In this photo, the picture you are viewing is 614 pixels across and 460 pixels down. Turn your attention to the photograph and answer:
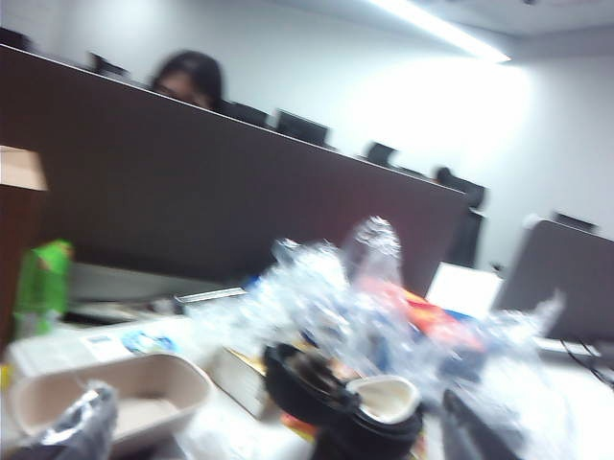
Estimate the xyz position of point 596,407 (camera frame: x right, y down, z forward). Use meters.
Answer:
(0.594, 0.374, 0.921)

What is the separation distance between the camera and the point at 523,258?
106.8 cm

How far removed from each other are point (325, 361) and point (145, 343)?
376 mm

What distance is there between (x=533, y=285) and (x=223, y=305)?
0.854 meters

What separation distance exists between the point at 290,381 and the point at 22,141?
1.970ft

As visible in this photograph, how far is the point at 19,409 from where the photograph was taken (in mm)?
378

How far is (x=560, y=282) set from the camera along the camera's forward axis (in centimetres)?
113.8

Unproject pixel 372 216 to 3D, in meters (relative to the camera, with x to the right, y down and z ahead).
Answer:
(0.120, -0.031, 0.905)

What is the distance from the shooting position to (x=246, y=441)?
0.501m

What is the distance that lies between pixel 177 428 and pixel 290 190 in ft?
1.552

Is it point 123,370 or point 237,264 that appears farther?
point 237,264

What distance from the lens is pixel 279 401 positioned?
242 millimetres

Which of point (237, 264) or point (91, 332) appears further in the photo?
point (237, 264)

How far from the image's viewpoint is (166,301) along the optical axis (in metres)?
0.692

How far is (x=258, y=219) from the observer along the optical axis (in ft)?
2.668

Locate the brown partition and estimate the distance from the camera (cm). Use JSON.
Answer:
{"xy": [230, 193], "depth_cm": 77.6}

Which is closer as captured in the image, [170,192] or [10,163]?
[10,163]

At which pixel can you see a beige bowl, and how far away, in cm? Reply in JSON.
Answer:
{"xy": [153, 407], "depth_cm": 50.5}

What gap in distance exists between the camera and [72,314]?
0.625m
